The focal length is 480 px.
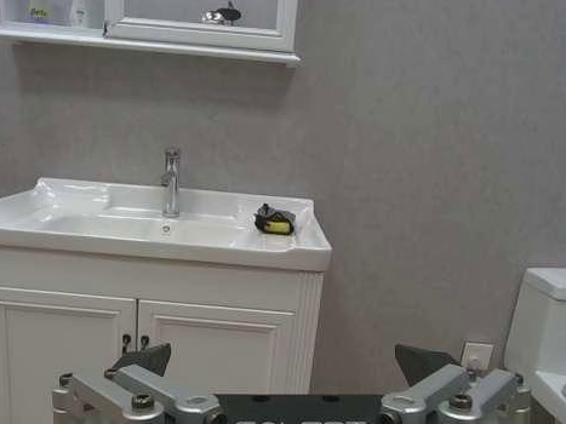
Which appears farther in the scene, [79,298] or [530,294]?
[530,294]

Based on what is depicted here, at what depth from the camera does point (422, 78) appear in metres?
1.204

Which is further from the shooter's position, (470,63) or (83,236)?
(470,63)

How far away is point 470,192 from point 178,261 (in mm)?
790

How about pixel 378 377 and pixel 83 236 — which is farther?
pixel 378 377

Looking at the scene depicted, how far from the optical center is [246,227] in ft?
3.860

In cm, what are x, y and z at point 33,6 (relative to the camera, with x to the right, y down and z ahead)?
(-58.5, -48.2, 111.1)

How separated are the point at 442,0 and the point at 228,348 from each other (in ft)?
3.105

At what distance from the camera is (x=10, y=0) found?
3.620ft

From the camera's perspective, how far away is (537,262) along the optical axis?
128.1 cm

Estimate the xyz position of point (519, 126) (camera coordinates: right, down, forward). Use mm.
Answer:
(590, -212, 1225)

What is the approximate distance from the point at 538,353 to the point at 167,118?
3.590 ft

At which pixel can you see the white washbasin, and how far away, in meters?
(0, 223), 0.893 meters

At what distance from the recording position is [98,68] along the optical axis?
1.186m

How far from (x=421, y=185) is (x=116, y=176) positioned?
0.793 meters

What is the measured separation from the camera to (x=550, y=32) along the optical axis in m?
1.189

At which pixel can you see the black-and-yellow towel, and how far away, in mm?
[275,221], 1100 mm

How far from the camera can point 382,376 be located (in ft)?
4.364

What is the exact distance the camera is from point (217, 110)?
3.975ft
